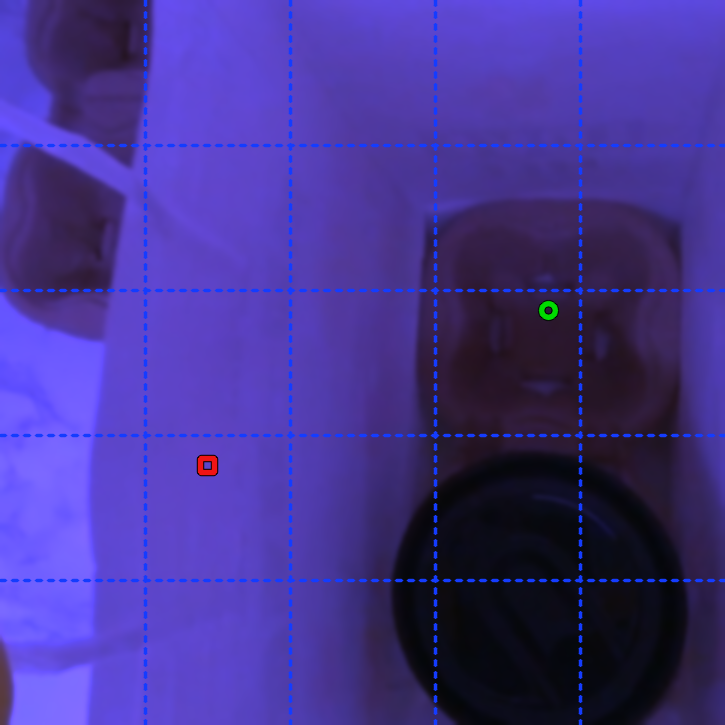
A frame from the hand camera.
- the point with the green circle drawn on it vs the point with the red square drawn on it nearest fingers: The point with the red square drawn on it
